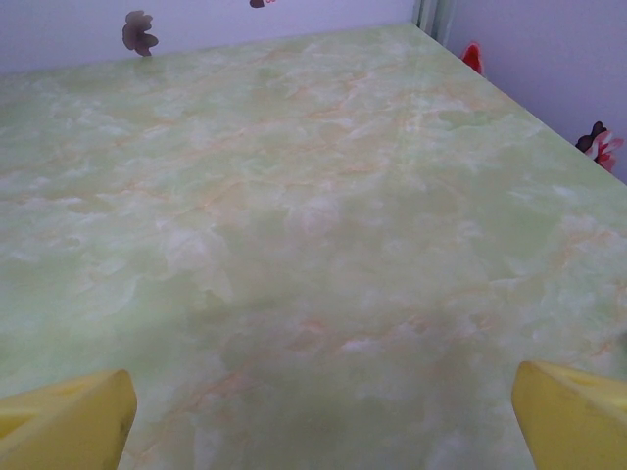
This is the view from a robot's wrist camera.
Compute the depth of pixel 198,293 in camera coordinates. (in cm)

19 cm.

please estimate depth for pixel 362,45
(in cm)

40 cm.

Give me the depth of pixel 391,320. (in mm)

183 mm.

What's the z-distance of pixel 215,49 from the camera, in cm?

40 cm.

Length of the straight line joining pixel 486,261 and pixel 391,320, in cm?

7 cm.

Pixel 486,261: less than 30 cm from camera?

Yes.

